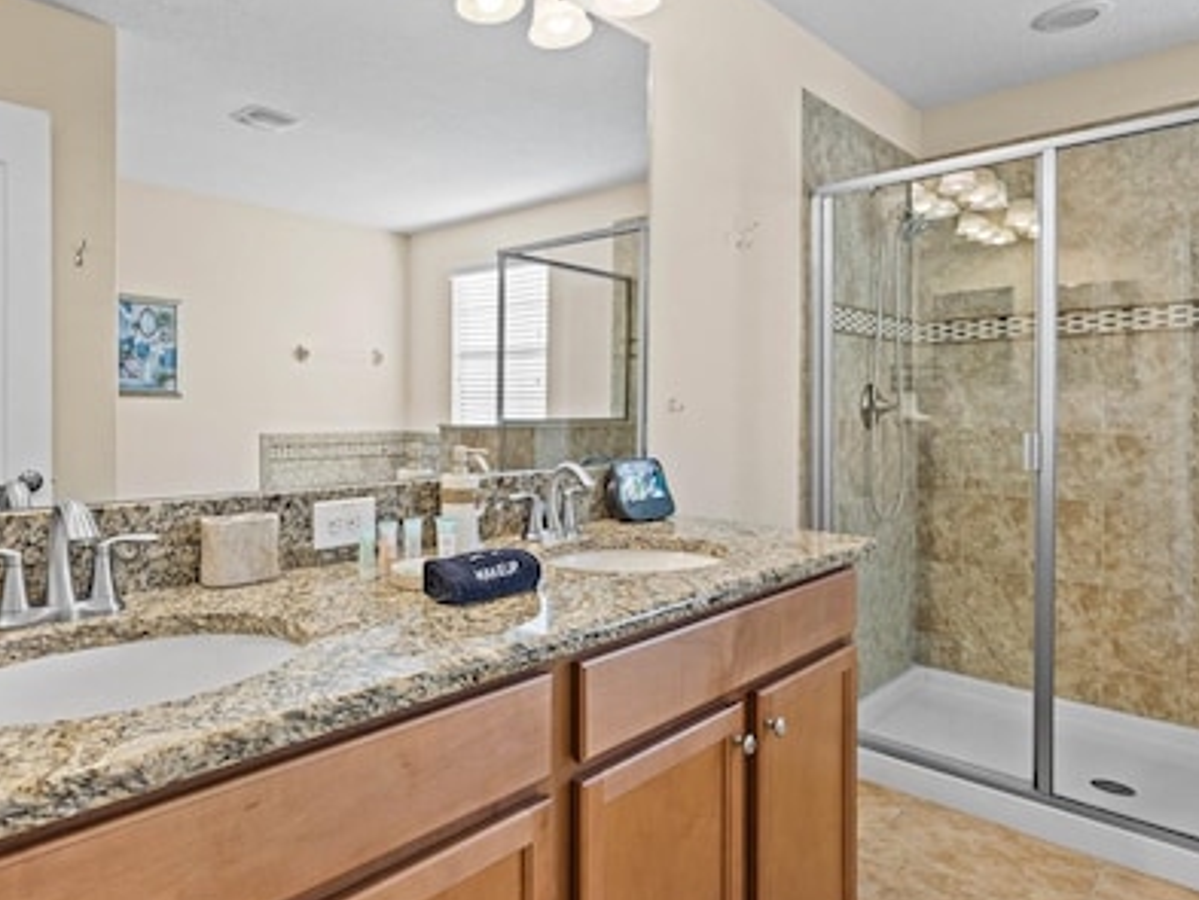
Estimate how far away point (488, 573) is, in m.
1.181
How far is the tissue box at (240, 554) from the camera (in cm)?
126.3
